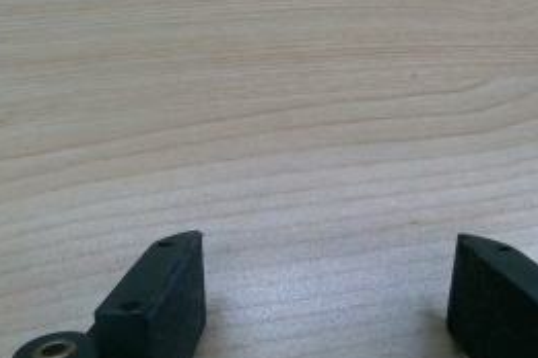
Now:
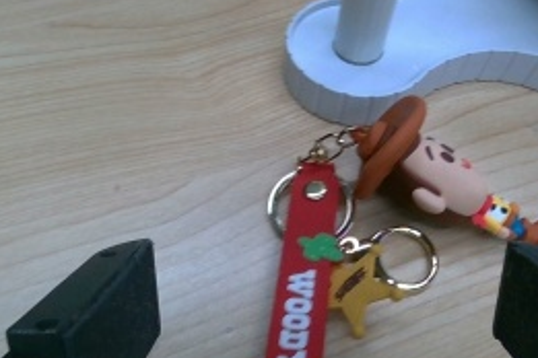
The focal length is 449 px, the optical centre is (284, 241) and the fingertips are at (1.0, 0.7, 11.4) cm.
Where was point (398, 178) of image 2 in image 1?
out of view
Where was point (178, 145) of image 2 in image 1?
[473, 48]
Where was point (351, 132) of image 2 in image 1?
out of view
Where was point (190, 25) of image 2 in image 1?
out of view
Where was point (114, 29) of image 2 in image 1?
out of view
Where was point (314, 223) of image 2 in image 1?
out of view
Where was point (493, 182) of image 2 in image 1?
out of view
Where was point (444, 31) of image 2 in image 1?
out of view
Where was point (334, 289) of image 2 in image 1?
out of view
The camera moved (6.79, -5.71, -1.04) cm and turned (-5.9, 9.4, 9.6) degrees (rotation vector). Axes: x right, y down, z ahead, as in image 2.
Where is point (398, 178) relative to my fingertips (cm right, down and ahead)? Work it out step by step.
Same point in image 1: out of view, so can't triangulate
Depth by eye ≈ 14.7 cm
Right of the camera = (x - centre x) × depth / focal length = (398 - 284) × 14.7 / 449 = 3.7 cm
Down from the camera = (y - centre y) × depth / focal length = (178 - 241) × 14.7 / 449 = -2.1 cm
Offset = (right, down, depth) - fingertips = (3.7, -2.1, 14.7) - (1.0, 0.7, 11.4) = (2.7, -2.8, 3.3) cm
Between the fingers? no
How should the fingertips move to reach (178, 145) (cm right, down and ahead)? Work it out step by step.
Same point in image 1: (473, 48)
Lens distortion: small
With the camera's turn undone = (473, 48) rotated by (5.9, -9.4, -9.6) degrees = (361, -22)
Disparity in x = 361 - 178 = 183 px
Pixels from centre = 361 - 284 = 77 px
Depth = (focal length × move right - pixels from centre × move ahead) / disparity = (449 × 6.79 - 77 × (-1.04)) / 183 = (3048.71 - (-80.08)) / 183 = 3128.79 / 183 = 17.1 cm
Right of the camera = (x - centre x) × depth / focal length = (178 - 284) × 17.1 / 449 = -4.0 cm
Down from the camera = (y - centre y) × depth / focal length = (145 - 241) × 17.1 / 449 = -3.7 cm
Offset = (right, down, depth) - fingertips = (-4.0, -3.7, 17.1) - (1.0, 0.7, 11.4) = (-5.0, -4.4, 5.7) cm
Between the fingers? no
